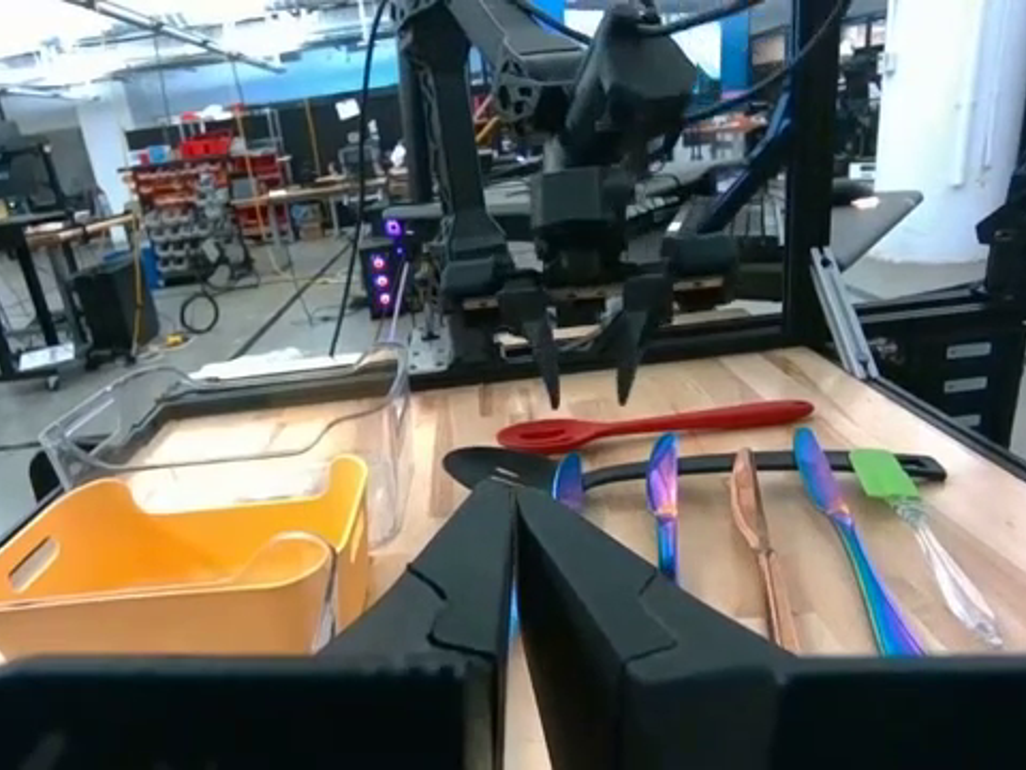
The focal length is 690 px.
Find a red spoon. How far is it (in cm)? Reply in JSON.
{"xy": [548, 437], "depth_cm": 59.3}
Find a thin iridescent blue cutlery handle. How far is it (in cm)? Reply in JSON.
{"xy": [879, 606], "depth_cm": 35.9}
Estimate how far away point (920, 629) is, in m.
0.35
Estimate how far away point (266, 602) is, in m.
0.33
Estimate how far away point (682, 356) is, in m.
0.74
